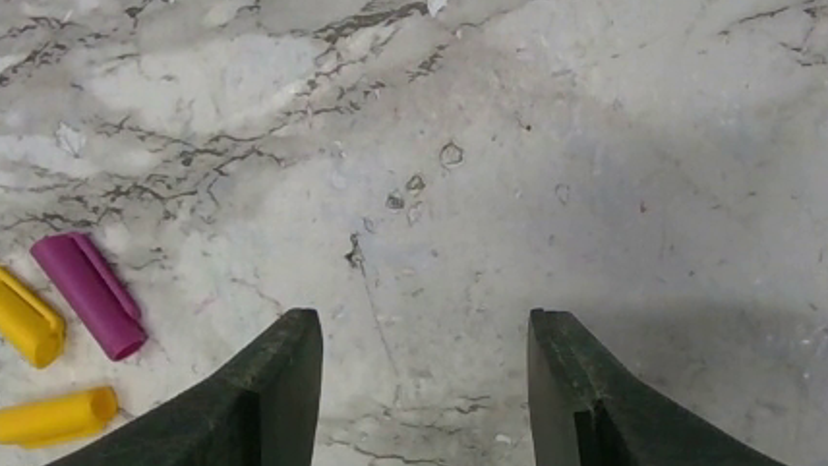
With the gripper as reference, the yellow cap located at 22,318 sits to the left.
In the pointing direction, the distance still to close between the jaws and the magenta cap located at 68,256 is 6.4 centimeters.
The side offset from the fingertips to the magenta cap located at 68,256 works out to 10.5 centimeters to the left.
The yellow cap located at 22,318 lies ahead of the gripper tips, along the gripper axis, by 5.6 centimeters.
